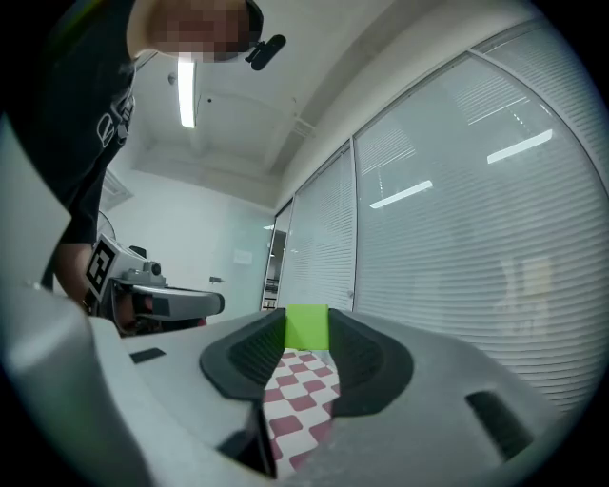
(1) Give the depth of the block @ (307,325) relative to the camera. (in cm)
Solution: 9.8 cm
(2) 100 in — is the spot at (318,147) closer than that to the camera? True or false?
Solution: true
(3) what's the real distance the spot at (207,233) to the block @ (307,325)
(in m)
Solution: 2.645 m
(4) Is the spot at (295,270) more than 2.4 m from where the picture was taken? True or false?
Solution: false
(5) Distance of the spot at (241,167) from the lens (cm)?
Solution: 281.7 cm
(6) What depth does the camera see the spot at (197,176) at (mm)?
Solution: 2297 mm
